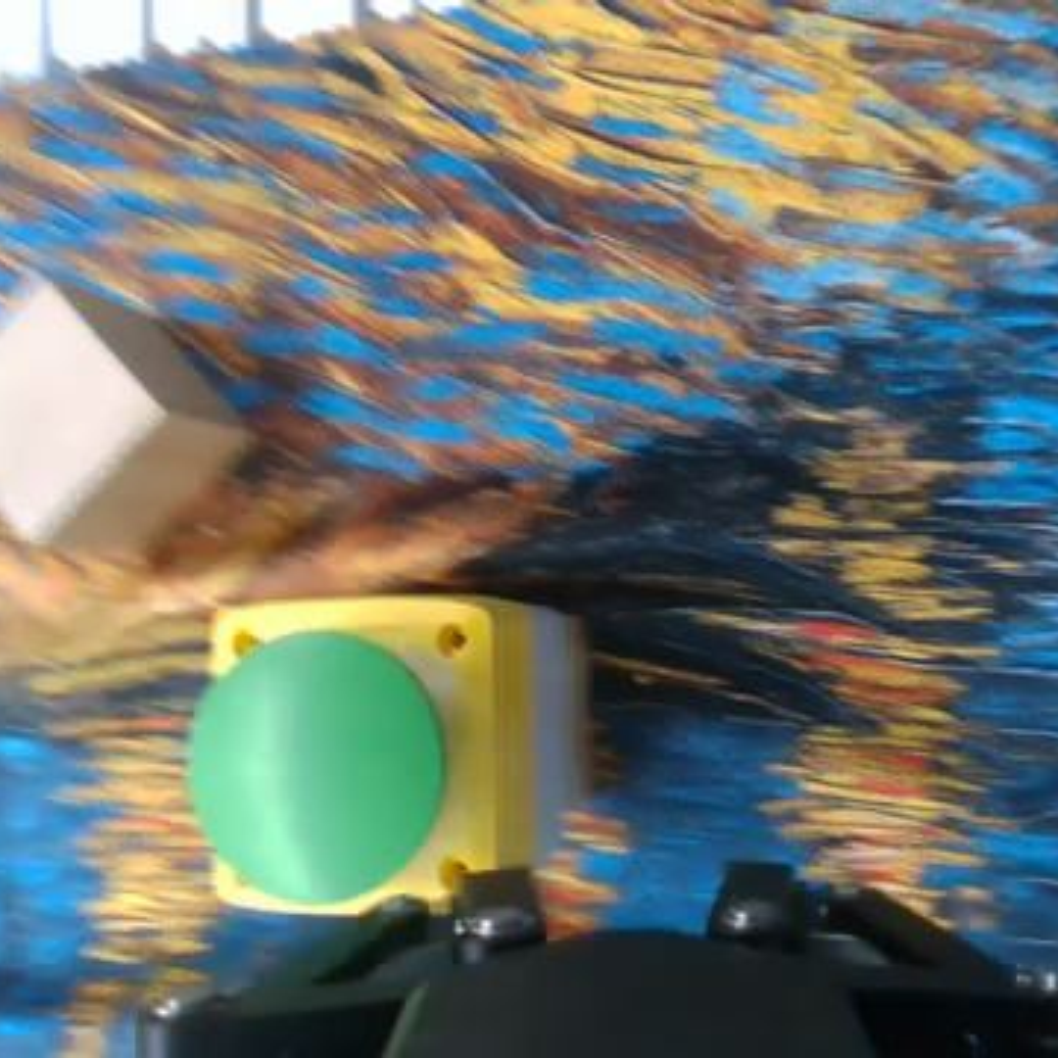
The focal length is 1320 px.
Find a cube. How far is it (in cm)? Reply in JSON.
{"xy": [74, 418], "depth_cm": 40.3}
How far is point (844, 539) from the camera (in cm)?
41.1
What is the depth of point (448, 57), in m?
0.449
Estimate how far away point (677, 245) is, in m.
0.432
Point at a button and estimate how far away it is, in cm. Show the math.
Location: (315, 756)
Edges: (275, 643), (358, 891)
Span in the image = √((358 − 275)² + (891 − 643)²) = 262 px
Real span ≈ 5.8 cm
Depth = focal length × real span / span in the image = 1320 × 5.8 / 262 = 29.2 cm
